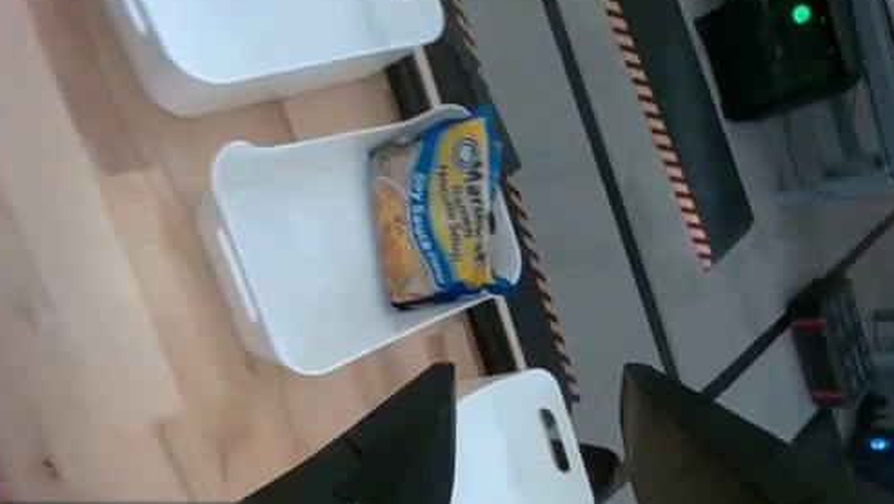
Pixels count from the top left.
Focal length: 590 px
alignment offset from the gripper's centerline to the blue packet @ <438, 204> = 4.4 centimeters left / 3.3 centimeters down
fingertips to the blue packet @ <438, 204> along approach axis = 30.8 centimeters
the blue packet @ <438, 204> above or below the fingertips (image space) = above
